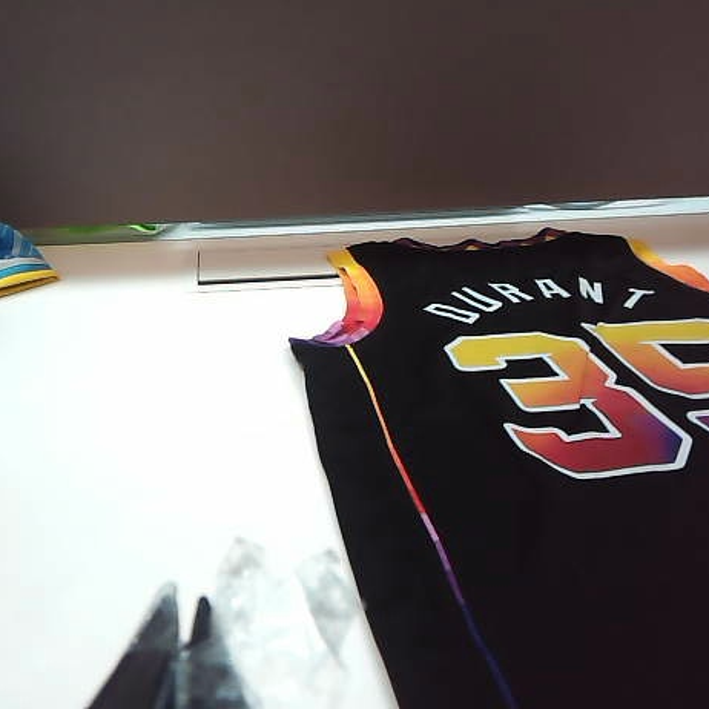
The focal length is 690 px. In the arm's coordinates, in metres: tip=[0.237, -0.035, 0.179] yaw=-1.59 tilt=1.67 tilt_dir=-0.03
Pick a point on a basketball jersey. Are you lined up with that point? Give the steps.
Basketball jersey: at (522, 398)
Where the gripper would land if lowered straight down: below the picture
Offset right in the picture ≈ 0.173 m
Offset up in the picture ≈ 0.325 m
Picture right, in the arm's axes = (cos(yaw), sin(yaw)) = (cos(-1.59), sin(-1.59)) = (-0.019, -1.000)
Picture up, in the arm's axes = (-sin(yaw), cos(yaw)) = (1.000, -0.019)
Move = offset right × picture right + offset up × picture up = 0.173 × (-0.019, -1.000) + 0.325 × (1.000, -0.019) = (0.322, -0.179) m
Goal = tip + move = (0.237, -0.035) + (0.322, -0.179) = (0.559, -0.214) m
Length of the move = √(0.322² + (-0.179)²) = 0.368 m
Lined up (within 0.02 m)? 0.368 ≥ 0.02, so no
